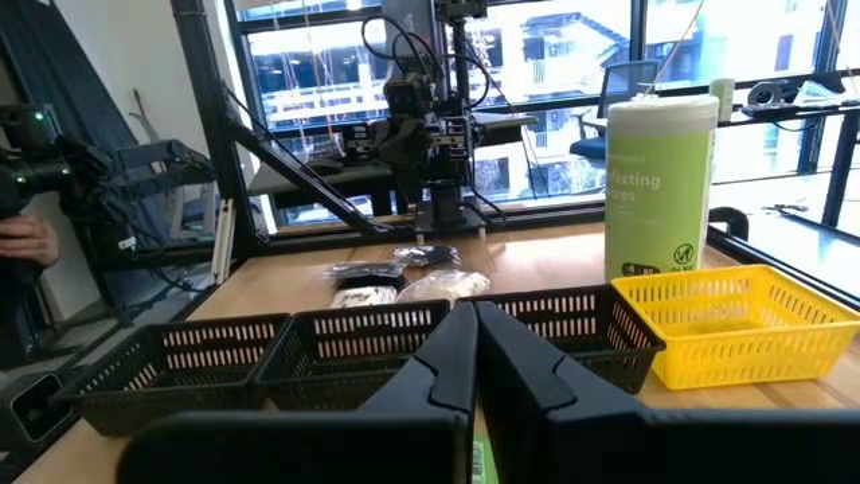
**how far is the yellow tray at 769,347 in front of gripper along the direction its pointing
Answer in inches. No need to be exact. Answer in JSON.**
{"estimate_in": 7}

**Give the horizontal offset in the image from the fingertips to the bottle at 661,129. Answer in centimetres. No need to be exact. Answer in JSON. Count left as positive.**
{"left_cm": -20}

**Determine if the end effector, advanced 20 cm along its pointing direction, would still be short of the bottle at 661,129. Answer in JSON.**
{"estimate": true}

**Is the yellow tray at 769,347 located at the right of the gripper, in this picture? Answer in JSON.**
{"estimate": true}

